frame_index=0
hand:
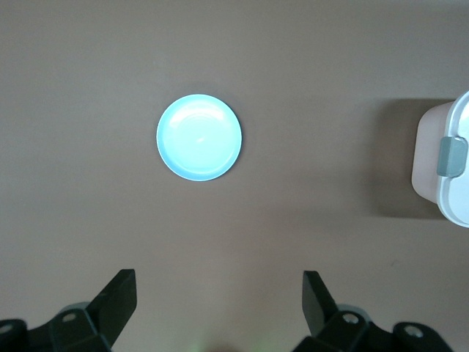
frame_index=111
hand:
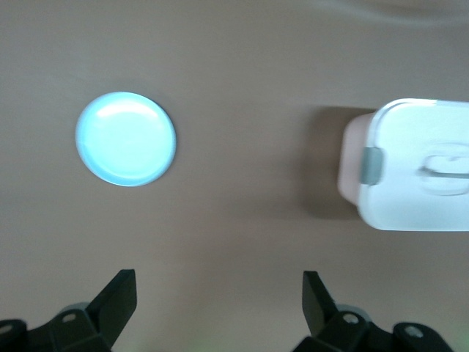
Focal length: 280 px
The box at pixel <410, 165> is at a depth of 50.2 centimetres.
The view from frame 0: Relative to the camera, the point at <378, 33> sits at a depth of 57.4 centimetres.
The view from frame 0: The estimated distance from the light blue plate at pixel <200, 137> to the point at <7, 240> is 55.0 centimetres.
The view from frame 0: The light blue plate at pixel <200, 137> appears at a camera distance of 62.2 centimetres.
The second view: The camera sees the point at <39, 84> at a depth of 53.9 centimetres.
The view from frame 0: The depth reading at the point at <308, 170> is 62.6 centimetres.
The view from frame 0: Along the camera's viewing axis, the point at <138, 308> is 70.5 centimetres out.
